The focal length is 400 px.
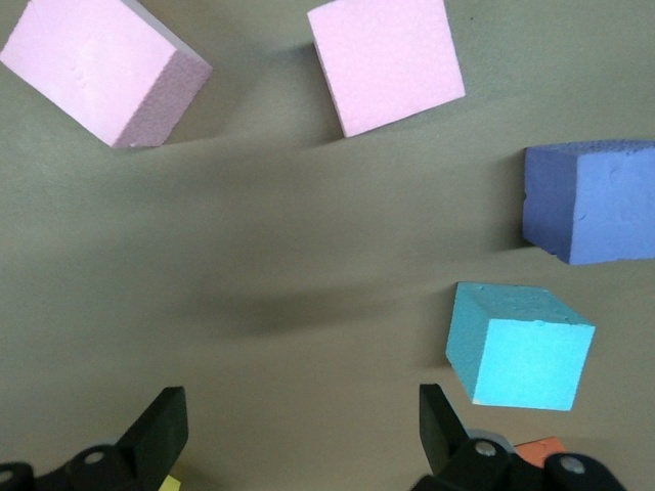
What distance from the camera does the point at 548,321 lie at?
0.736 feet

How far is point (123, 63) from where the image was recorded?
18.5cm

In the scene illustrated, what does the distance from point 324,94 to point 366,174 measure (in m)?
0.06

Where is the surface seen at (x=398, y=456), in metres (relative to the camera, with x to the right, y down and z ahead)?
(0.056, 0.172, 0.322)

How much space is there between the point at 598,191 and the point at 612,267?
0.338 feet

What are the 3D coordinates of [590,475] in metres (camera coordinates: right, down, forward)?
(0.061, 0.053, 0.092)

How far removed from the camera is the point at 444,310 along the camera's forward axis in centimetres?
28.4

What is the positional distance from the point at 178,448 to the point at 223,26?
22.4cm

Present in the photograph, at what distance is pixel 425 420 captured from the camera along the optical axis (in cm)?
14.1

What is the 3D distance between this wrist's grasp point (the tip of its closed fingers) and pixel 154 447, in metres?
0.06

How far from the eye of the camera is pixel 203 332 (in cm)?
29.1

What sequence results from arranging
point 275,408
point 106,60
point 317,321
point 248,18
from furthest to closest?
point 275,408
point 317,321
point 248,18
point 106,60

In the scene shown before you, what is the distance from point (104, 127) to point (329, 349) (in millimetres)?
201

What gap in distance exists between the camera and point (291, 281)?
0.915 ft

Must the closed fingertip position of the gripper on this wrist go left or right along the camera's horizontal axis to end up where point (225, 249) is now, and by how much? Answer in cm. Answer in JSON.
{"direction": "left", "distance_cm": 6.1}

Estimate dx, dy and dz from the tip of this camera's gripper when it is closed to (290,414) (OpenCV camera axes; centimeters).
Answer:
(-2.0, 7.2, 14.7)

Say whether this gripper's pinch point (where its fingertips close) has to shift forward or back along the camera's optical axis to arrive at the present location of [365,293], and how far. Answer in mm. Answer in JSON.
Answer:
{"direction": "forward", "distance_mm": 117}

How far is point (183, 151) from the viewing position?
0.833ft

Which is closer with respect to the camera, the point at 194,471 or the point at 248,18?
the point at 248,18

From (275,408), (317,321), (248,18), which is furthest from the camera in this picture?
(275,408)

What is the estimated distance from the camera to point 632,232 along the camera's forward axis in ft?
0.68

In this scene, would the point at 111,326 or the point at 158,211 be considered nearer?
the point at 158,211

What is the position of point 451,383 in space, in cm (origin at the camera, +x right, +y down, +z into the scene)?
(9.3, 10.4, 30.2)

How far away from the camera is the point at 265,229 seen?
0.880 feet

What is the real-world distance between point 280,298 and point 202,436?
5.48 inches

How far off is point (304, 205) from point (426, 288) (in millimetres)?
104

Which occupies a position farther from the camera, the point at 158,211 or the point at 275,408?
the point at 275,408
